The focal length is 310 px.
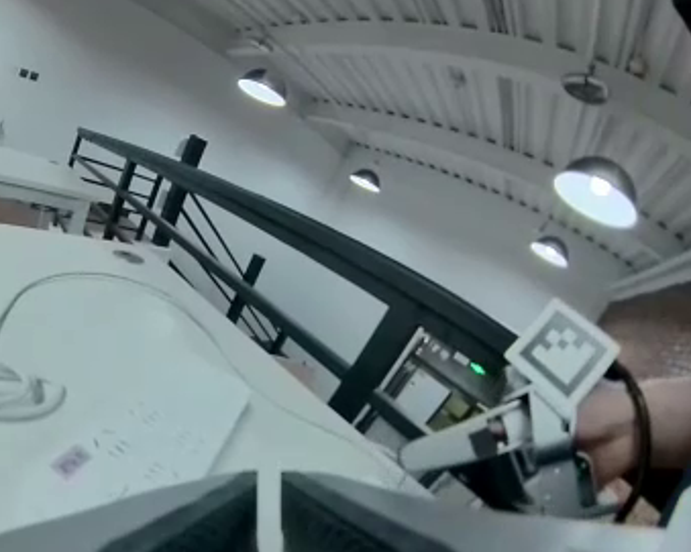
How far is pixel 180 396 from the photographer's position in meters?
0.25

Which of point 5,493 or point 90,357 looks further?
point 90,357

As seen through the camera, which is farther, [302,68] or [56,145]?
[302,68]

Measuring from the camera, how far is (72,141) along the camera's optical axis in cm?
237.2

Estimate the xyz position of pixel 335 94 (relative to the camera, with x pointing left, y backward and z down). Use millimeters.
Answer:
(34, -4255, -2600)

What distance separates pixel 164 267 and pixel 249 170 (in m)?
4.25

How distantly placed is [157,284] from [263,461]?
0.38 m

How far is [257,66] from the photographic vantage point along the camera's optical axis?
375.8 cm

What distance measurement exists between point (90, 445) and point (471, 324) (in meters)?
0.49

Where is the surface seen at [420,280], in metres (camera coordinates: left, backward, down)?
(-0.125, -0.530, 0.006)

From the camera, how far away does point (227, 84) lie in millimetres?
3541

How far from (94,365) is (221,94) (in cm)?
433.0

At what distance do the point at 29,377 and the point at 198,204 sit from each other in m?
3.16

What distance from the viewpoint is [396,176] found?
5.38m

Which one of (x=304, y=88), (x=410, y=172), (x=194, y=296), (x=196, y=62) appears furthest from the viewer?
(x=410, y=172)

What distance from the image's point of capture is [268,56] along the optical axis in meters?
3.62

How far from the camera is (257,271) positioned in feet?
12.59

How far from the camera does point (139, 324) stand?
33.0 cm

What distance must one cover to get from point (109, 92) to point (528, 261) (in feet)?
19.01

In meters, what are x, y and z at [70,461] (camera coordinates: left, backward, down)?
(0.161, -0.114, 0.112)

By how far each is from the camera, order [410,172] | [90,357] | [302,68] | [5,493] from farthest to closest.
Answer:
[410,172] > [302,68] > [90,357] > [5,493]

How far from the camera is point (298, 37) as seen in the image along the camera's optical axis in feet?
9.20

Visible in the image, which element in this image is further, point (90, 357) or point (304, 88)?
point (304, 88)
